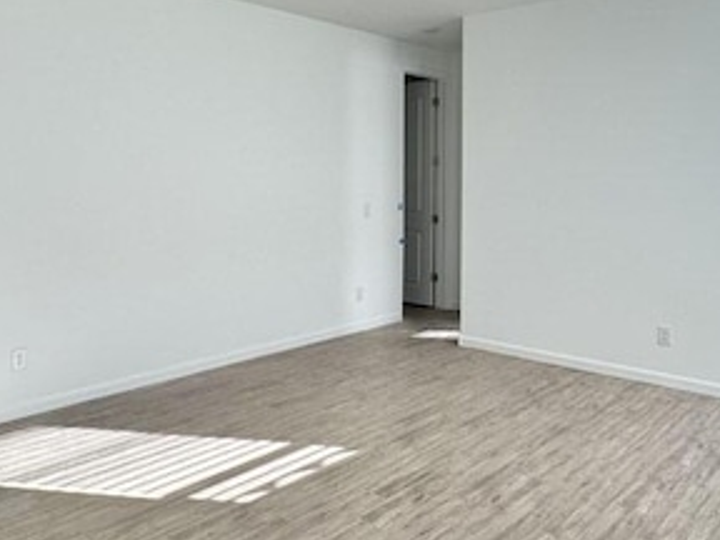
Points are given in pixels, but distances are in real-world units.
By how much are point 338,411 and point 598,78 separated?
9.55 feet

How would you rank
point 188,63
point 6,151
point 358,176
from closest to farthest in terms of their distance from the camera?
point 6,151 → point 188,63 → point 358,176

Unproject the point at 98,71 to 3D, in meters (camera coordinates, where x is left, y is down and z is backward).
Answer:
(1.65, -1.27, -4.27)

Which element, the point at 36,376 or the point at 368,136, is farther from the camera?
the point at 368,136

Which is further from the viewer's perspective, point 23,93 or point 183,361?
point 183,361

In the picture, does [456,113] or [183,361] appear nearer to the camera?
[183,361]

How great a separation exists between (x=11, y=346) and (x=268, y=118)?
2.42m

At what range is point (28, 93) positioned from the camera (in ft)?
13.1

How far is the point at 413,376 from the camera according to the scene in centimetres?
495

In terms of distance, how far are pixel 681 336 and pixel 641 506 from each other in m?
1.86

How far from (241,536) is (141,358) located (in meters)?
2.22

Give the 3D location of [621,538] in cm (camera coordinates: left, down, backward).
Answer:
(-103, 104, -275)

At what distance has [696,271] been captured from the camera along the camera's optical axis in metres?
4.40

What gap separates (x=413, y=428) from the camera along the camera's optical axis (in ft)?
12.9

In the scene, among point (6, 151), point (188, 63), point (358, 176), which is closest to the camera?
point (6, 151)

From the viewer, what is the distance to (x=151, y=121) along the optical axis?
15.0ft

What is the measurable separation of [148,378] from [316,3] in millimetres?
2994

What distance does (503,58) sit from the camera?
17.0ft

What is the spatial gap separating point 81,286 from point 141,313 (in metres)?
0.47

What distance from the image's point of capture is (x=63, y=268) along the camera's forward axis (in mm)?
4288

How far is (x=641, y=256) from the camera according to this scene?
4641 millimetres

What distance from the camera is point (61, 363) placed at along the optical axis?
4346mm

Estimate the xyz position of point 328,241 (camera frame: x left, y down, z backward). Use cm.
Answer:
(27, -28, -598)
